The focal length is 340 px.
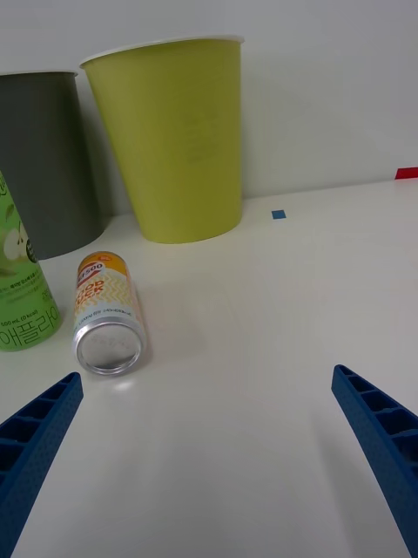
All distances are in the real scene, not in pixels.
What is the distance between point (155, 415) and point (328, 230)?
0.33 metres

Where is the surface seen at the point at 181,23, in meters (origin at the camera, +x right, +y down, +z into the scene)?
(-0.038, -0.372, 0.490)

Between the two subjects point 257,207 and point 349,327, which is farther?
point 257,207

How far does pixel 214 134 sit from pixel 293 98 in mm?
211

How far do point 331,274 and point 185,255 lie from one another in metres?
0.18

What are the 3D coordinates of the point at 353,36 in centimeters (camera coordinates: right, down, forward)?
(21.2, -35.6, 49.4)

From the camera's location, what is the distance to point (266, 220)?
51.0cm

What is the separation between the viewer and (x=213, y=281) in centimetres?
36.9

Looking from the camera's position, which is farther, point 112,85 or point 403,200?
point 403,200

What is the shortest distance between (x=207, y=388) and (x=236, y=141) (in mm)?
332

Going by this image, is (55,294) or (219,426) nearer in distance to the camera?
(219,426)

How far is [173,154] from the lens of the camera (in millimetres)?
408

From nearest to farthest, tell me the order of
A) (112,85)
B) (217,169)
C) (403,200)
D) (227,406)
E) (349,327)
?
(227,406) < (349,327) < (112,85) < (217,169) < (403,200)

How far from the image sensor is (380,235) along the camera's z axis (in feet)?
1.35

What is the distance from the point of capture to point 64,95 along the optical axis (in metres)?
0.44

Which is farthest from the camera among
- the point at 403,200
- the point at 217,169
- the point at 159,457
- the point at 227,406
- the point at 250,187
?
the point at 250,187

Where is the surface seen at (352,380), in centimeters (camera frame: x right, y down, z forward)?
(5.8, 4.0, 13.6)

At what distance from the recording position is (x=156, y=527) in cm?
16.5

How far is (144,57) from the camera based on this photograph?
0.35 metres

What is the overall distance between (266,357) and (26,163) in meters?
0.38

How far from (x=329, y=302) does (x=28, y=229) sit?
402mm

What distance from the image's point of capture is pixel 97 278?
292 millimetres

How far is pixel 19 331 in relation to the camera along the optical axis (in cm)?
30.0
